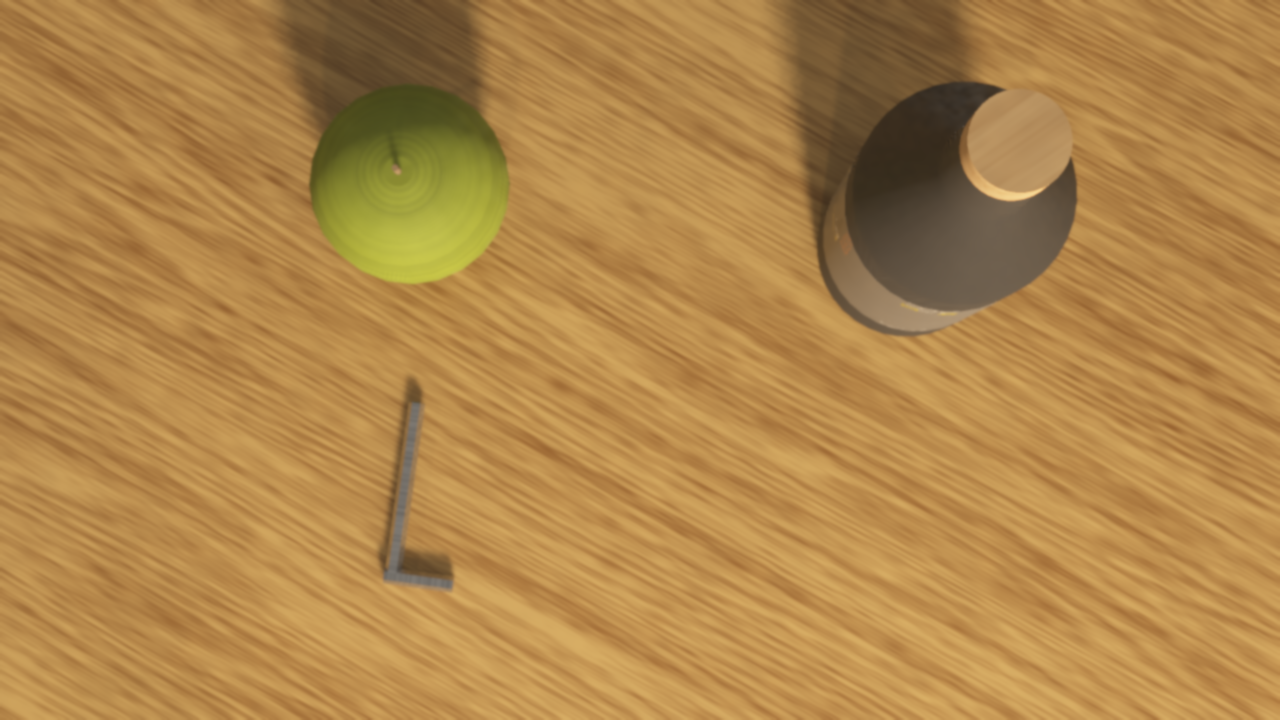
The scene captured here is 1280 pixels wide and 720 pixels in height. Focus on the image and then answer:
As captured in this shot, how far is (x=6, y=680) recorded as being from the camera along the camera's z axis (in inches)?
35.89

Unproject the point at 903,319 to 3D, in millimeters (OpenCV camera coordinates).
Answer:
(101, -16, 826)

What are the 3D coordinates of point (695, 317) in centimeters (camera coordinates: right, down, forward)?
(2.4, -1.8, 91.5)

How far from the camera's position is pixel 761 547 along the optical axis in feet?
2.98

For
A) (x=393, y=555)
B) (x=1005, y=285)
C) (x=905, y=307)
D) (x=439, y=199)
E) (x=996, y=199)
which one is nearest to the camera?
(x=996, y=199)

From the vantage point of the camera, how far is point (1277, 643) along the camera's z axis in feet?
2.97

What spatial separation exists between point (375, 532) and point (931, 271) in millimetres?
307

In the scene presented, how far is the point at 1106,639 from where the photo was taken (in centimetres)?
90.5

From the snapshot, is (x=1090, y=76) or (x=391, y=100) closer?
(x=391, y=100)

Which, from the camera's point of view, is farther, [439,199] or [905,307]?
[439,199]

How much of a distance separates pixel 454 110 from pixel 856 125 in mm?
177

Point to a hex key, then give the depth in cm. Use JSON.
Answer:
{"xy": [403, 513], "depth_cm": 90.6}

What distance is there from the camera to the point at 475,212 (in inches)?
33.72

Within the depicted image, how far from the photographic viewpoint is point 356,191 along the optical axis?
847 mm

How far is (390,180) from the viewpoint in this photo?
0.84 meters

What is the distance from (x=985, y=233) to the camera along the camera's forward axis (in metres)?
0.68

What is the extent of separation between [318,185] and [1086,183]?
0.32 m

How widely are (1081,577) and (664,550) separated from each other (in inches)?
6.95
